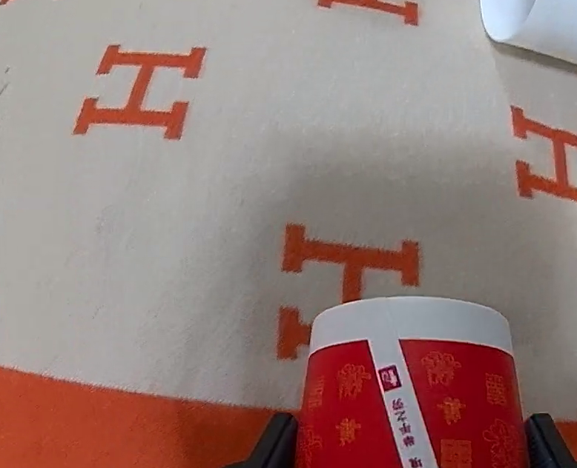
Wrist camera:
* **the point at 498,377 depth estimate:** 0.087 m.
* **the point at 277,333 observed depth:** 0.141 m.
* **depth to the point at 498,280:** 0.149 m.
